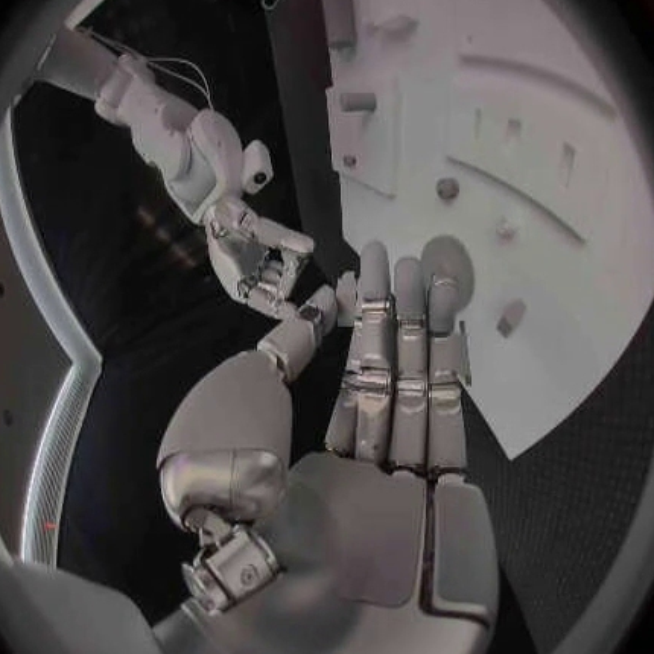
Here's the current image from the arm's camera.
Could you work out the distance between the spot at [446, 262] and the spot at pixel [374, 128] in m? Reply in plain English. Approximately 0.134 metres.
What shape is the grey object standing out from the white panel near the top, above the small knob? A short cylinder
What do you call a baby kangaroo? A joey
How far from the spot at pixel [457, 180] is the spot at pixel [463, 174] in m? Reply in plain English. The distance is about 0.008 metres.
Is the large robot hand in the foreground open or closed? It is open, with its fingers stretched out.
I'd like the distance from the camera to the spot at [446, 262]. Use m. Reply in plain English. Somewhere near 0.164 metres.
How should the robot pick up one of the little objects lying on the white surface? Pinch it gently between the fingertips and thumb, then lift it straight up.
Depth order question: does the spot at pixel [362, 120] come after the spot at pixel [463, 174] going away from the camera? Yes
